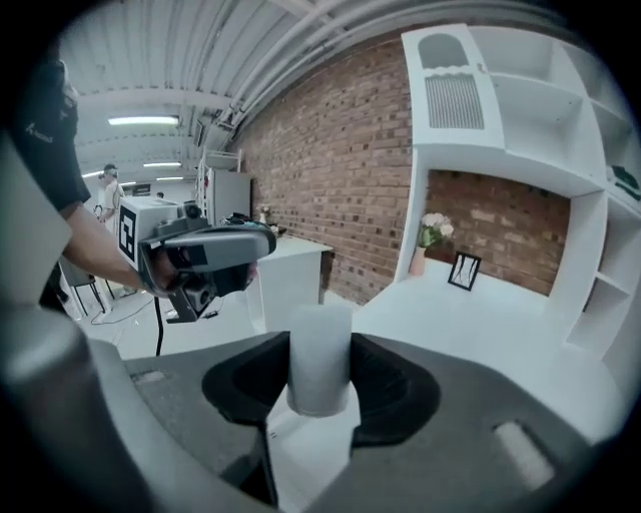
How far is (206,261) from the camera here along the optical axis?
133 mm

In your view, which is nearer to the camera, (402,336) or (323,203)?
(402,336)

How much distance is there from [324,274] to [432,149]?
45.39 inches

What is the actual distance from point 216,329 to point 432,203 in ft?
5.94

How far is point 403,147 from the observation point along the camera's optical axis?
72.8 cm

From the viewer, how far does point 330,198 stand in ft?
3.89

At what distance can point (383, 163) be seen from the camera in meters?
0.84

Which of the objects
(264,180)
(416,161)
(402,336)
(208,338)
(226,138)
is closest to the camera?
(402,336)

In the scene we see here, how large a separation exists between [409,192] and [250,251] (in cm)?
92.6

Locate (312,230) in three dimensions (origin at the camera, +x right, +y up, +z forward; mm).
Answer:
(-68, 243, 1377)

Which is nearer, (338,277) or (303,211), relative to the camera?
(338,277)

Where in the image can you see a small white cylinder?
[321,353]

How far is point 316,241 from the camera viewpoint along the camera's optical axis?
53.61 inches

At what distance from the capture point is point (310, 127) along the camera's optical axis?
120.2 centimetres

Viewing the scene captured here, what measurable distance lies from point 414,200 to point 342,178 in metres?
0.72

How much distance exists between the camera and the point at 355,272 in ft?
3.68

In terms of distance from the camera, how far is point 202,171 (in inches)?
79.10

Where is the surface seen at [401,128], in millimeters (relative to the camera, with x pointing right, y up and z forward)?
(492, 787, 702)
